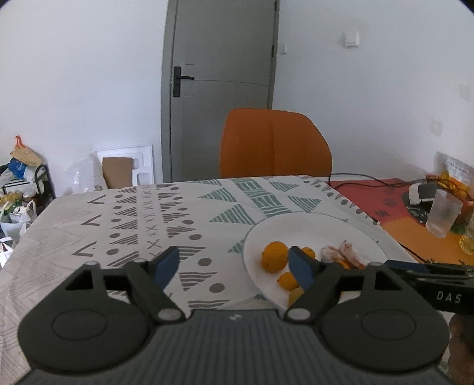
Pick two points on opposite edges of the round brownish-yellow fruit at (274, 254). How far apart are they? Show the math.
True size ≈ 4.0 cm
Endpoints: (273, 273), (275, 241)
Apparent size = sqrt((275 - 273)^2 + (273 - 241)^2) = 32 px
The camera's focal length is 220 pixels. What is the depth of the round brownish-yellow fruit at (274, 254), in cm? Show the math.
Distance from the camera = focal length * true size / apparent size = 220 * 4.0 / 32 = 27.5 cm
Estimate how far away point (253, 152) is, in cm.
78.0
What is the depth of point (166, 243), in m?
0.305
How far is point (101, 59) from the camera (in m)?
1.123
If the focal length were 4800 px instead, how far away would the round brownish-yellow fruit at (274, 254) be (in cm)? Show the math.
Distance from the camera = focal length * true size / apparent size = 4800 * 4.0 / 32 = 600.0 cm
